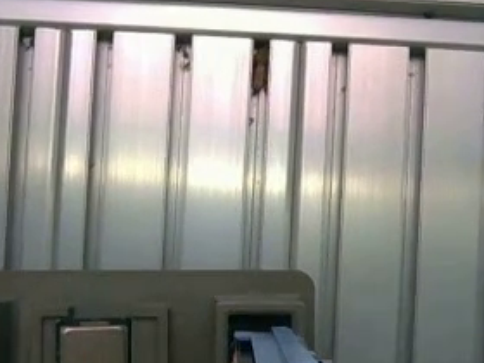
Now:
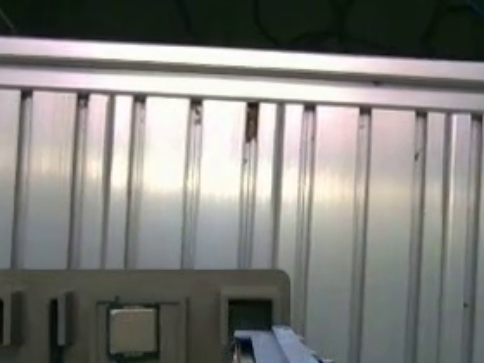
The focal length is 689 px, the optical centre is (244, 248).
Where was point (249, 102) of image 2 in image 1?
[257, 40]
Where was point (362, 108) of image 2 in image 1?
[412, 47]
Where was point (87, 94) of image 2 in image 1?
[32, 28]
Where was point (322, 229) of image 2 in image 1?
[357, 217]
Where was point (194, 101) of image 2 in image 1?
[180, 38]
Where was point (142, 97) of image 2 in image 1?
[109, 33]
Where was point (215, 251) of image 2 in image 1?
[209, 252]
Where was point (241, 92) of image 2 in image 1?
[245, 26]
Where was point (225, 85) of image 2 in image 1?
[223, 16]
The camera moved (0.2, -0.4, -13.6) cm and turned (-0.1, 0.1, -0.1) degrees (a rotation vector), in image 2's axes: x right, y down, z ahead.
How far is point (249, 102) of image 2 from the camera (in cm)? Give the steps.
In image 1: (257, 40)
Lens distortion: small
Without the rotation = (257, 40) rotated by (0.1, -0.1, 0.1) degrees = (256, 39)
Disparity in y = 39 − 102 = -63 px
Pixels from centre = 39 − 248 = -209 px
Depth = (focal length × move down − pixels from centre × move ahead) ÷ disparity = (689 × (-0.4) − (-209) × (-13.6)) ÷ (-63) = (-275.6 − 2842.4) ÷ (-63) = -3118 ÷ (-63) = 49.5 cm
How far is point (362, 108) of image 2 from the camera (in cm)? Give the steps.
In image 1: (412, 47)
Lens distortion: small
Without the rotation = (412, 47) rotated by (0.1, -0.1, 0.1) degrees = (411, 46)
Disparity in y = 46 − 108 = -62 px
Pixels from centre = 46 − 248 = -202 px
Depth = (focal length × move down − pixels from centre × move ahead) ÷ disparity = (689 × (-0.4) − (-202) × (-13.6)) ÷ (-62) = (-275.6 − 2747.2) ÷ (-62) = -3022.8 ÷ (-62) = 48.8 cm
